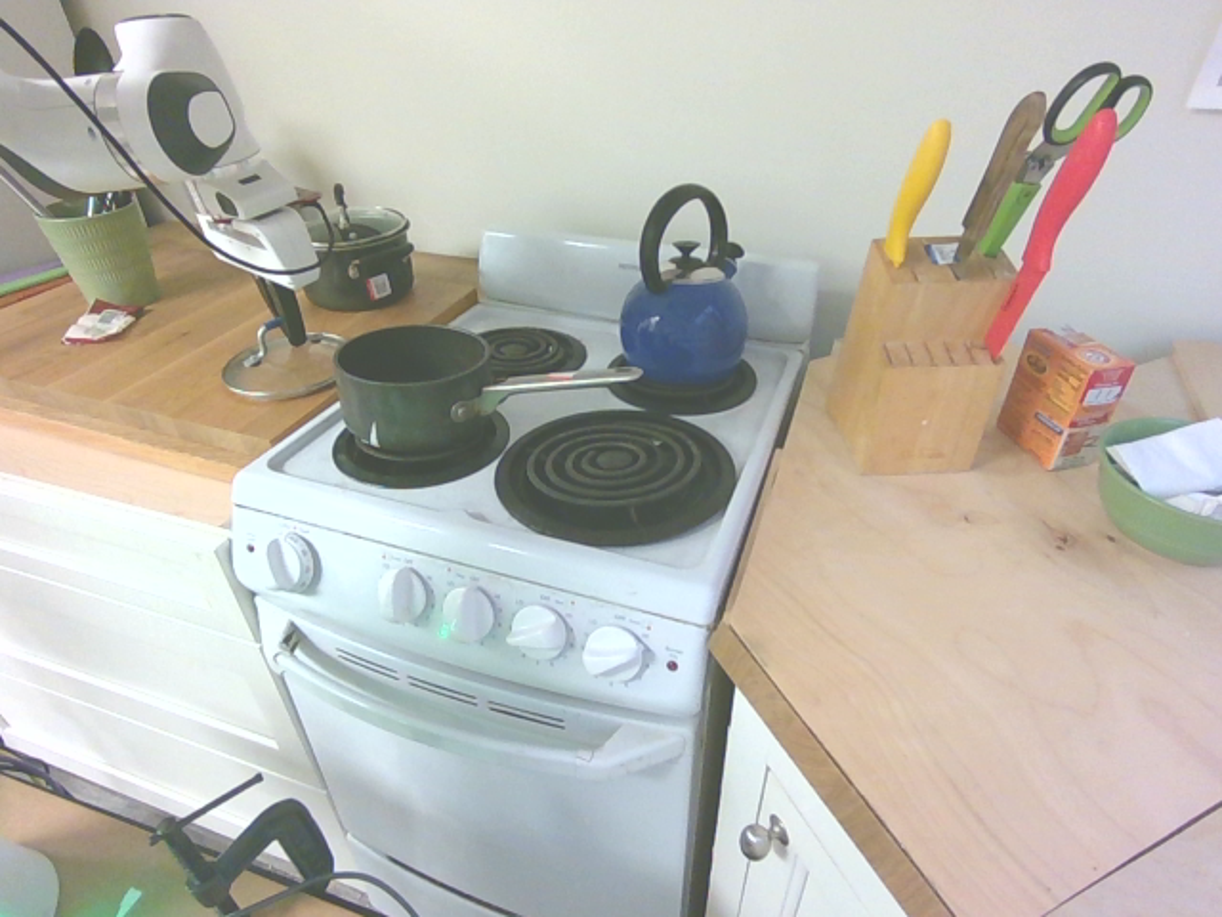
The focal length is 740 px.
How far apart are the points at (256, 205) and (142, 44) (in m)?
0.154
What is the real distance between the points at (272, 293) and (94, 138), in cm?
23.5
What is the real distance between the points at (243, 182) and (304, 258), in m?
0.090
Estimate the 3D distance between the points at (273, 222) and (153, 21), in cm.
18.9
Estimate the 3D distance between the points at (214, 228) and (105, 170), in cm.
19.3
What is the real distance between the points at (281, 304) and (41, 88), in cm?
28.2
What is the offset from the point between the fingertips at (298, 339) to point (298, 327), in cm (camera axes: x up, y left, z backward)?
1.1, -0.7, 1.6
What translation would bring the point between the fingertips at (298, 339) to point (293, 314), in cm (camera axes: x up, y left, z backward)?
2.4, -0.6, 3.0
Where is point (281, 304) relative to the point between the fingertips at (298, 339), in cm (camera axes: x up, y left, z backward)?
3.2, 0.0, 4.7
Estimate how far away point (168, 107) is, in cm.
63.1
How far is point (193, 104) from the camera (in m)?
0.651
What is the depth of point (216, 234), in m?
0.846
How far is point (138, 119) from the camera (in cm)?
62.4
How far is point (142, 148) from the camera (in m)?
0.637
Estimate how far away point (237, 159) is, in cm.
74.6
